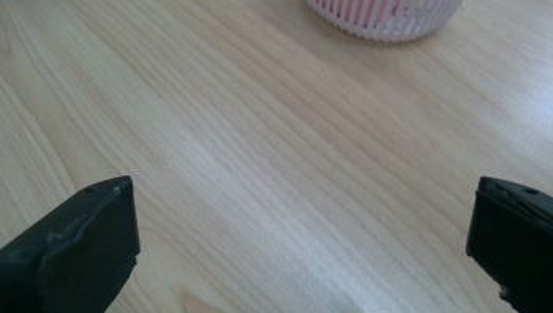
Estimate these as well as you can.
Operator: Compute the depth of pixel (395, 297) in camera coordinates.
Robot: 6.0 inches
Operator: By what amount is pixel (373, 131) deeper than pixel (414, 280)?
Robot: 1.8 inches
Operator: What's the z-distance of the pink basket at (387, 5) from the camera?
Robot: 8.5 inches
Operator: Where along the depth axis is pixel (541, 204), counting from the camera?
Robot: 3.0 inches
Operator: need distance the pink basket at (387, 5) to pixel (541, 204)
Robot: 6.9 inches
Operator: Find out if pixel (220, 302) is farther than 12 inches from the camera
Yes or no?
Robot: no
Operator: In three-dimensional space, how far apart are pixel (373, 131) and pixel (414, 280)?
Robot: 3.4 inches
Operator: Say the depth of pixel (114, 73).
Robot: 8.9 inches
